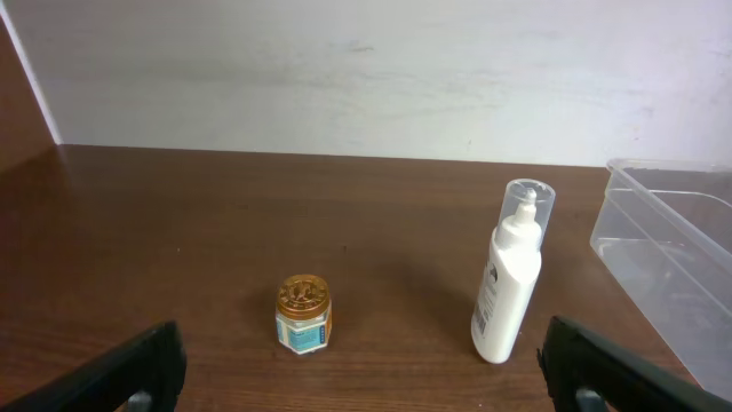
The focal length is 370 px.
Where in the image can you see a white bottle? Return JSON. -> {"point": [509, 280]}
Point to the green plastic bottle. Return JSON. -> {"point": null}
